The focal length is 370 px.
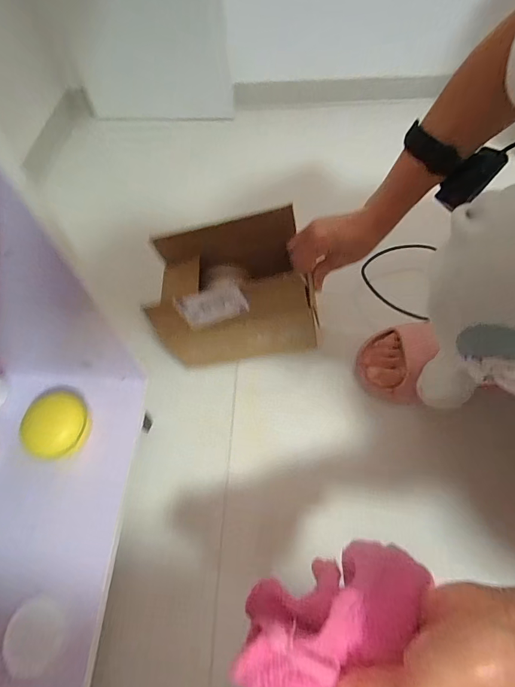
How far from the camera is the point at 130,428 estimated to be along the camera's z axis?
0.50 m

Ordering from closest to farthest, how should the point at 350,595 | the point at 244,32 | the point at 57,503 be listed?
the point at 350,595, the point at 57,503, the point at 244,32

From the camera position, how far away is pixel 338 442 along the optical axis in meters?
0.51

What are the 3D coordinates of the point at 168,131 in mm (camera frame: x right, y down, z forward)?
(-220, -525, 875)

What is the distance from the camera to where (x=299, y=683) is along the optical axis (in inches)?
9.43

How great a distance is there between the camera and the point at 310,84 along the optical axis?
83.4 centimetres

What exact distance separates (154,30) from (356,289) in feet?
2.22

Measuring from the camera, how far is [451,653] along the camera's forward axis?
225mm

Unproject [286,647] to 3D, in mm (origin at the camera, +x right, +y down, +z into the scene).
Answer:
(17, 188, 249)

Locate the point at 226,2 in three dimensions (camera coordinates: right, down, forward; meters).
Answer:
(-0.058, -0.630, 0.645)

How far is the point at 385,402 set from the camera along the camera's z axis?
0.51 m

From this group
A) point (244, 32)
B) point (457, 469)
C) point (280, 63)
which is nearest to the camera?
point (457, 469)

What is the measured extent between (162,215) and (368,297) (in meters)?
0.68

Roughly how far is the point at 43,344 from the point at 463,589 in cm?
45.7

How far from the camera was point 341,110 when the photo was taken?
2.796 ft

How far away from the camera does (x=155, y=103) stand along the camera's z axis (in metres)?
0.93

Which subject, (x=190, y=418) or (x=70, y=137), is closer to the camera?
(x=190, y=418)

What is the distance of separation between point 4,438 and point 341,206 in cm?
95.1

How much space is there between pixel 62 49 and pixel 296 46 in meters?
0.54

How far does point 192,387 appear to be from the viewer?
1.732 ft

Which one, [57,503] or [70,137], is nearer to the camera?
[57,503]

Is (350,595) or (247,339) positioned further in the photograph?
(247,339)

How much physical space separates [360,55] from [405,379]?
681 millimetres
